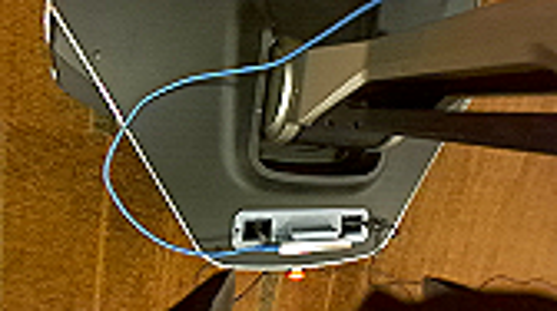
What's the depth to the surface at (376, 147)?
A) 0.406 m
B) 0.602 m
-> A
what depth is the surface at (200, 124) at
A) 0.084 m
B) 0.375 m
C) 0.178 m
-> B
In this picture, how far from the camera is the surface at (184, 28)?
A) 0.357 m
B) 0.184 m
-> A
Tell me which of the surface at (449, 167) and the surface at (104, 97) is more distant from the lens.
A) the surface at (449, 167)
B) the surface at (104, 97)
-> A
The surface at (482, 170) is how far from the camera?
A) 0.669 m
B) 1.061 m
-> B
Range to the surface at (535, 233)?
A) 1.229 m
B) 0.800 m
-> A
